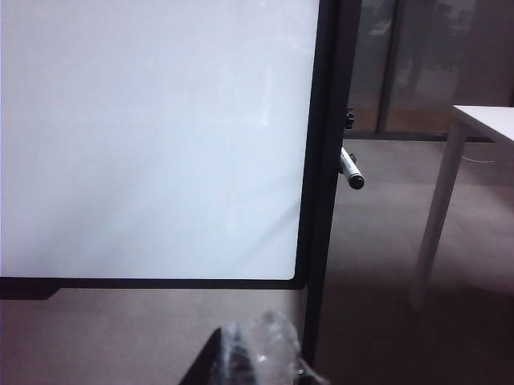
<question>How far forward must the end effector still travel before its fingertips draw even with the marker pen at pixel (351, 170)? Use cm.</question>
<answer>29.5 centimetres</answer>
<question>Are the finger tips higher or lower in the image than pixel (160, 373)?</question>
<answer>Higher</answer>
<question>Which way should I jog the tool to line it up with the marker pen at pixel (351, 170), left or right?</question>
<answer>Right</answer>
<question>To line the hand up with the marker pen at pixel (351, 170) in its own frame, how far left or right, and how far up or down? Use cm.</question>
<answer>Right: 10.2 centimetres and down: 10.9 centimetres</answer>
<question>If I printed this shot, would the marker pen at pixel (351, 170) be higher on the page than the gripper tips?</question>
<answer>Yes</answer>
